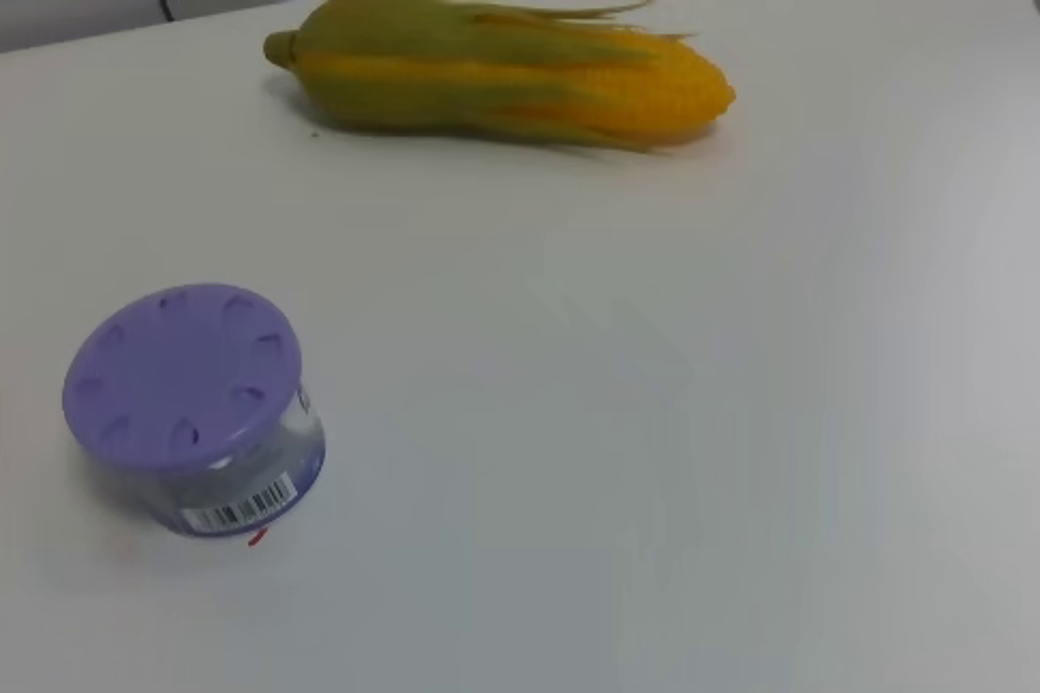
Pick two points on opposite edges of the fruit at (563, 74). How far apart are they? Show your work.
Physical span ≈ 18.8 cm
Endpoints: (287, 69), (723, 78)
Apparent span = √((723 − 287)² + (78 − 69)²) = 436 px
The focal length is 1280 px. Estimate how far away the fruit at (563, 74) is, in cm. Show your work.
Depth = focal length × physical span / apparent span = 1280 × 18.8 / 436 = 55.2 cm
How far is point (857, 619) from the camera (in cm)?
40.4
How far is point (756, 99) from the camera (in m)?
0.560
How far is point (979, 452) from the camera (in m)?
0.438
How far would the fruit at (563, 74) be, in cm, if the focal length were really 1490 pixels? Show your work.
Depth = focal length × physical span / apparent span = 1490 × 18.8 / 436 = 64.2 cm
